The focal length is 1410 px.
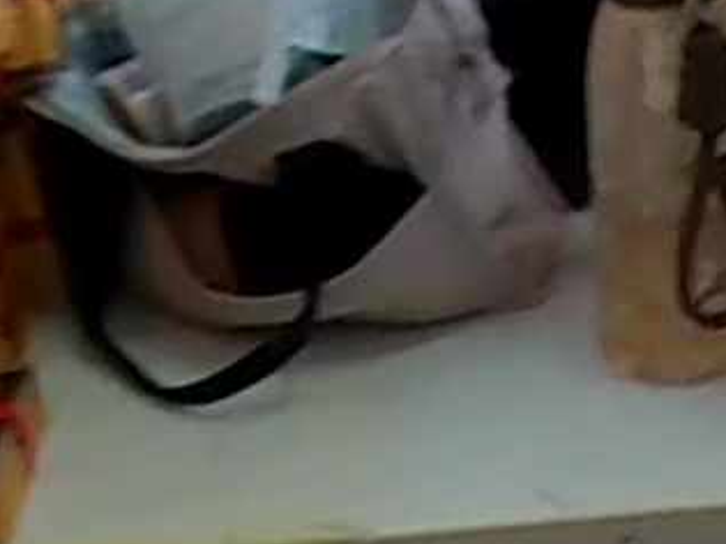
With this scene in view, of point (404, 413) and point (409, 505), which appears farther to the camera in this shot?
point (404, 413)

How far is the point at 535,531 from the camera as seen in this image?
0.579m

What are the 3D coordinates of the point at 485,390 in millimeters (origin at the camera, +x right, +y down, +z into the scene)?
(58, 56, 668)

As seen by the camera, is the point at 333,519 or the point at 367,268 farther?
the point at 367,268

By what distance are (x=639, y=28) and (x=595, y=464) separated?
184 millimetres

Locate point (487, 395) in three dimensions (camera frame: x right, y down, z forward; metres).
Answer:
(0.059, 0.058, 0.665)

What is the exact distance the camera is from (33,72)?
75.1cm

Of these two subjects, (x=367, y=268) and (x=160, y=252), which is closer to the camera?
(x=367, y=268)

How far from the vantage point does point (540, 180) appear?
79.2cm

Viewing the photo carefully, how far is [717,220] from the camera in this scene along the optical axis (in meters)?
0.608

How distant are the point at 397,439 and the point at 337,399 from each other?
0.049 meters

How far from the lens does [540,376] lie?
2.195 feet

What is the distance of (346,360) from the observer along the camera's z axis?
70.1cm

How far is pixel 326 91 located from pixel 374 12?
5.29 inches

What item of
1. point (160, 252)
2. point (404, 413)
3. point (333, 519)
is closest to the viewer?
point (333, 519)

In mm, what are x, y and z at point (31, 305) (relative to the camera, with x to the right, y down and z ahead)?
(-180, 18, 759)

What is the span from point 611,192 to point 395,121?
10.5 cm

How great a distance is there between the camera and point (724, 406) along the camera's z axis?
2.042 ft

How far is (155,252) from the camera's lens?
0.747 m

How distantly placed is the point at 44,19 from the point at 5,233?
0.122 m

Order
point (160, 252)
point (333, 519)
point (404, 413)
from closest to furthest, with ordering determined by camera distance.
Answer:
point (333, 519), point (404, 413), point (160, 252)

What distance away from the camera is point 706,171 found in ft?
1.941

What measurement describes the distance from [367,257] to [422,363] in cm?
6.5
